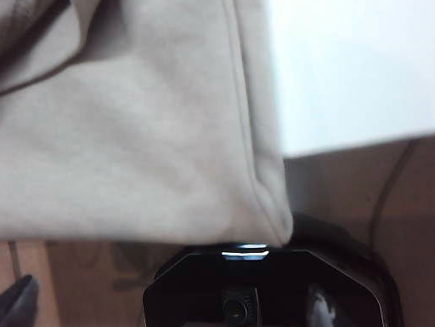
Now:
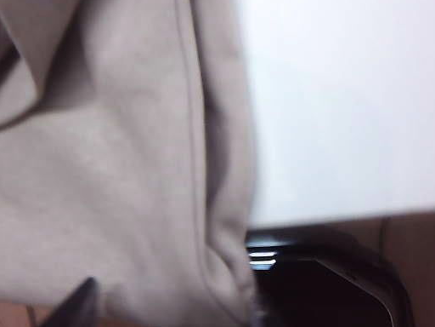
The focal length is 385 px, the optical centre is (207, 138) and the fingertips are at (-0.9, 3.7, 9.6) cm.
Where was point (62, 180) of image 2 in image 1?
[95, 123]
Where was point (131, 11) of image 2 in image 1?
out of view
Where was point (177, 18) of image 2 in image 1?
out of view
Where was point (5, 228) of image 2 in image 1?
[38, 171]
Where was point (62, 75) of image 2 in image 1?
[98, 29]
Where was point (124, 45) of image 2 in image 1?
out of view
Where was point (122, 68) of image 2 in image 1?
[166, 18]
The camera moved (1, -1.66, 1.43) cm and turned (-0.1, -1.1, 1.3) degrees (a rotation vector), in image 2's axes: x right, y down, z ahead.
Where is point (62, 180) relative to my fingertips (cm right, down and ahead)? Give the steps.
Same point in image 1: (95, 123)
Lens distortion: small
Corrected for the turn = (95, 123) rotated by (0.1, 1.1, -1.3) degrees = (103, 125)
Disparity in y = 125 - 180 = -55 px
Pixels from centre = 125 - 138 = -13 px
Depth = (focal length * move down - pixels from centre * move ahead) / disparity = (385 * (-1.66) - (-13) * 1.43) / (-55) = (-639.1 - (-18.59)) / (-55) = -620.51 / (-55) = 11.3 cm
Right of the camera = (x - centre x) * depth / focal length = (62 - 207) * 11.3 / 385 = -4.3 cm
Down from the camera = (y - centre y) * depth / focal length = (180 - 138) * 11.3 / 385 = 1.2 cm
From the fingertips = (right, down, depth) - fingertips = (-4.3, 1.2, 11.3) - (-0.9, 3.7, 9.6) = (-3.4, -2.5, 1.7) cm
If I closed now, would that point be between the fingertips? no
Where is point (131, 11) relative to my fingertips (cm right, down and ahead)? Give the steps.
Same point in image 1: out of view, so can't triangulate
Depth by eye ≈ 9.9 cm
Right of the camera = (x - centre x) * depth / focal length = (131 - 207) * 9.9 / 385 = -2.0 cm
Down from the camera = (y - centre y) * depth / focal length = (11 - 138) * 9.9 / 385 = -3.3 cm
From the fingertips = (right, down, depth) - fingertips = (-2.0, -3.3, 9.9) - (-0.9, 3.7, 9.6) = (-1.1, -7.0, 0.3) cm
If I closed now, would that point be between the fingertips? no
